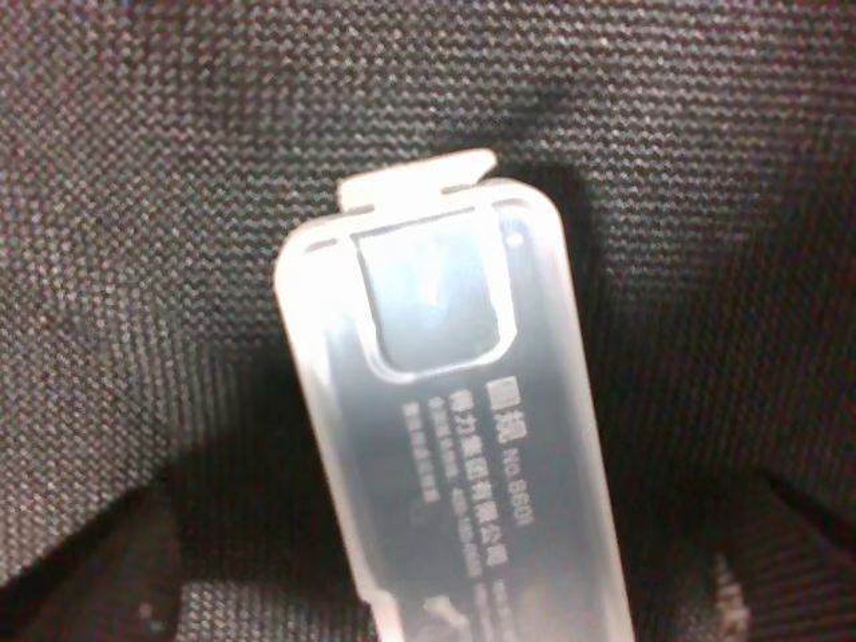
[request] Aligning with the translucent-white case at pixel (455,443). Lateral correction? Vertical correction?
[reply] 0.1cm to the left and 2.6cm up
